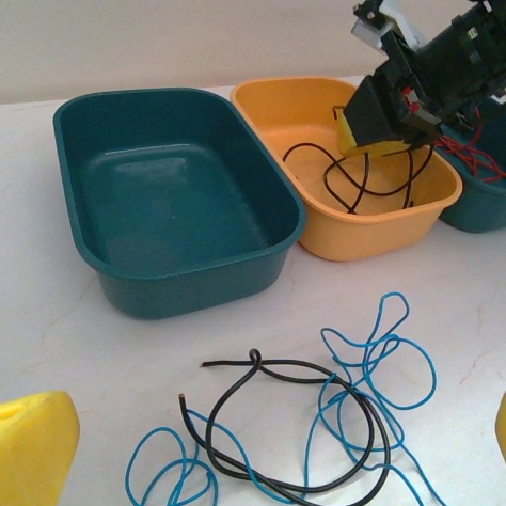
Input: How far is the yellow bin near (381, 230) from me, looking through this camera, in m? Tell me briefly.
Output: The camera sees the yellow bin near (381, 230) at a depth of 0.344 metres.
